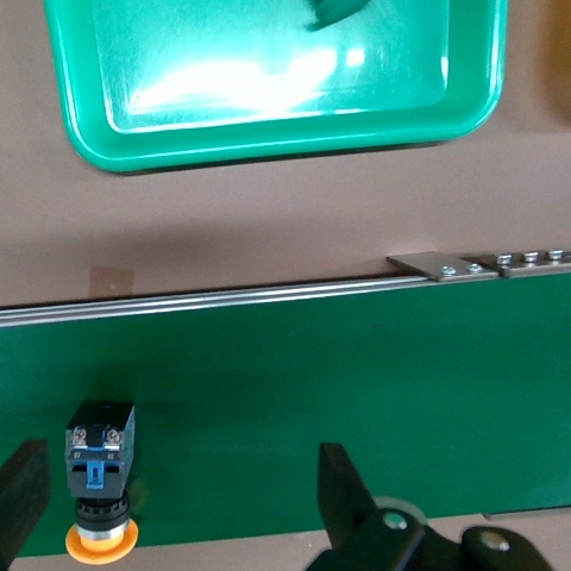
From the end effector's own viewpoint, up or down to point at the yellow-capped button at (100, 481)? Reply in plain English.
Judging by the wrist camera, the tool tip reaches alignment with the yellow-capped button at (100, 481) by moving down.
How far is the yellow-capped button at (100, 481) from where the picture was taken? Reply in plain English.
The yellow-capped button at (100, 481) lies at roughly 22.4 centimetres from the camera.
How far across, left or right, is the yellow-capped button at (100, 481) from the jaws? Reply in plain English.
I need to move sideways to line up with the yellow-capped button at (100, 481), and the move is 4.6 centimetres to the left.
